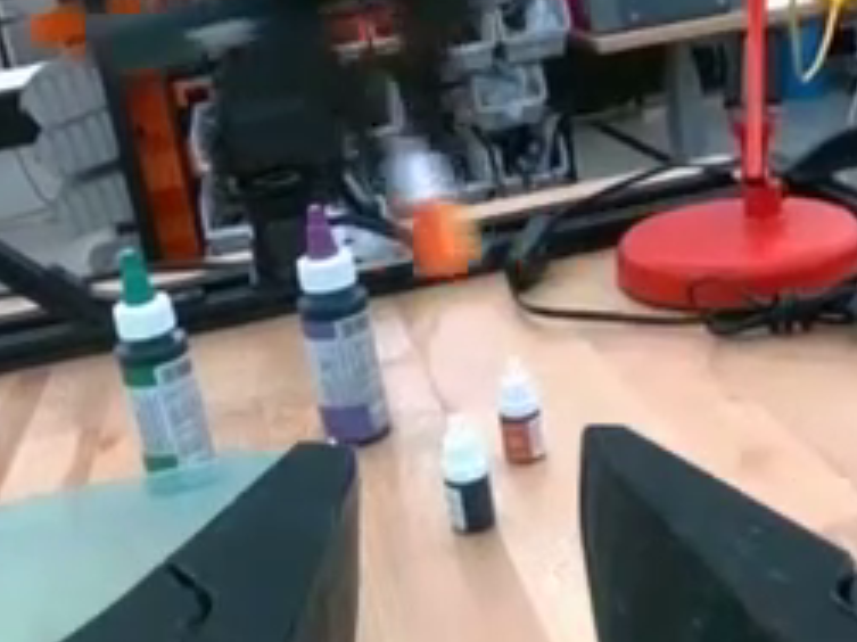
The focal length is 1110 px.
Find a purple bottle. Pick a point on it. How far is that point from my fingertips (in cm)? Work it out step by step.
Where the fingertips would meet: pixel (472, 467), depth ≈ 10.9 cm
Purple bottle: pixel (332, 295), depth ≈ 53.3 cm
Ahead = object depth - fingertip depth = 53.3 - 10.9 = 42.4 cm
Right of the fingertips ≈ -2.6 cm
Down from the fingertips ≈ -1.0 cm
Total distance = √(ahead² + right² + down²) = √(42.4² + (-2.6)² + (-1.0)²) = 42.5 cm
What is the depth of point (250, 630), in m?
0.07
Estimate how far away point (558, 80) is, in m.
2.28
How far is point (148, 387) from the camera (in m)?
0.52
